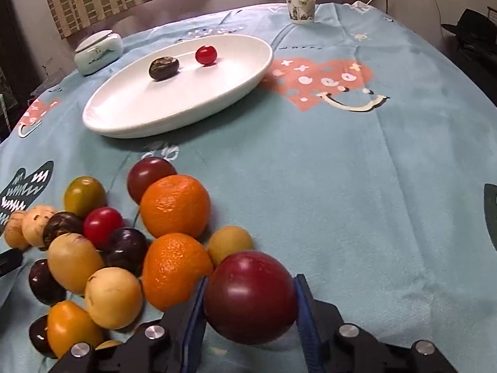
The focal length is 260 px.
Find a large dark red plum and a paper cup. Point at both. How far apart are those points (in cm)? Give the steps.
Large dark red plum: at (251, 297), depth ≈ 9.0 cm
Paper cup: at (299, 6), depth ≈ 40.6 cm
Gap in the image plane ≈ 47.7 cm
Depth gap = 40.6 − 9.0 = 31.6 cm
Distance = √(gap in the image plane² + depth gap²) = √(47.7² + 31.6²) = 57.2 cm
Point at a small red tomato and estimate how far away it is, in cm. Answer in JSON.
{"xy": [206, 55], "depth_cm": 31.4}
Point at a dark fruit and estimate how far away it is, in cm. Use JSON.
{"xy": [163, 67], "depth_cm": 31.4}
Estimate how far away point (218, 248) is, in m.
0.146
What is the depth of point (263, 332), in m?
0.090
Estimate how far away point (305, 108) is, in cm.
24.4
